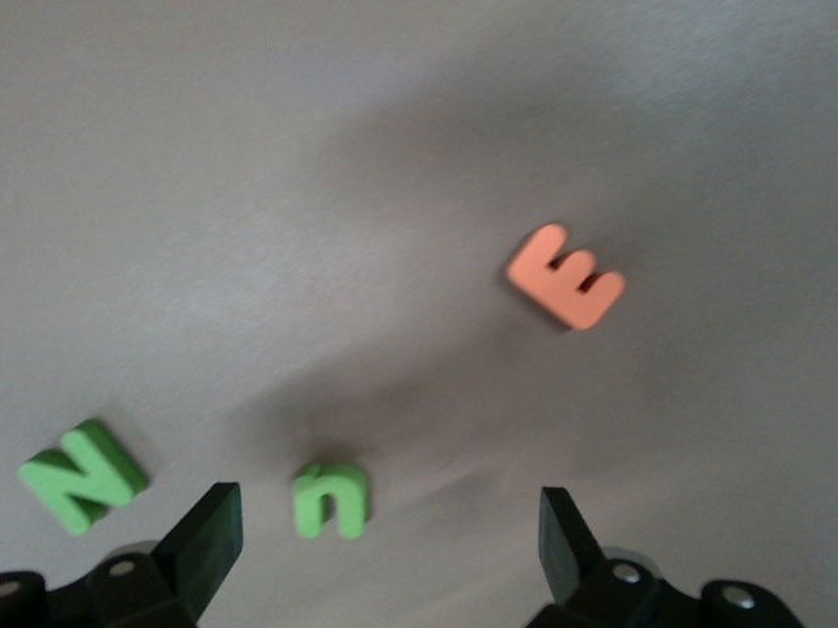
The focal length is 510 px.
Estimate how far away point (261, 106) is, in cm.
15.2
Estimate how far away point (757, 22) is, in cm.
14.4
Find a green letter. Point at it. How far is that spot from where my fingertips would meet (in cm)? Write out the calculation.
Where the fingertips would meet: pixel (391, 511), depth ≈ 16.4 cm
Green letter: pixel (76, 483), depth ≈ 17.2 cm
Forward = object depth - fingertip depth = 17.2 - 16.4 = 0.8 cm
Right of the fingertips ≈ -10.8 cm
Down from the fingertips ≈ -0.6 cm
Distance = √(forward² + right² + down²) = √(0.8² + (-10.8)² + (-0.6)²) = 10.8 cm
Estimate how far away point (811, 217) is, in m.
0.155
